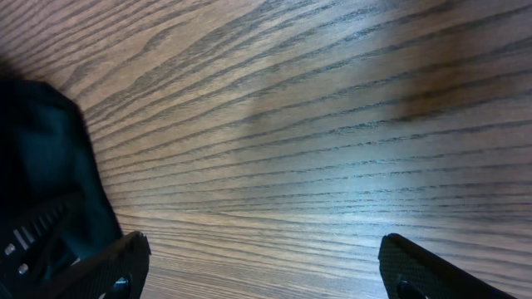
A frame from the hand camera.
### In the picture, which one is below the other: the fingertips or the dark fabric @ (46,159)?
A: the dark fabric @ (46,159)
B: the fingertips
B: the fingertips

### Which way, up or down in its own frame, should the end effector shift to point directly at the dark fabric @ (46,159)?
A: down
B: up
A: down

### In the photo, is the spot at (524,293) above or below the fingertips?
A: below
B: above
A: below

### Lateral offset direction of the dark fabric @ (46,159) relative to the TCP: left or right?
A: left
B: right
A: left

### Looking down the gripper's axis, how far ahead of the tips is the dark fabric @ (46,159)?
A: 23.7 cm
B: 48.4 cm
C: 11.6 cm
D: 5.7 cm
C: 11.6 cm

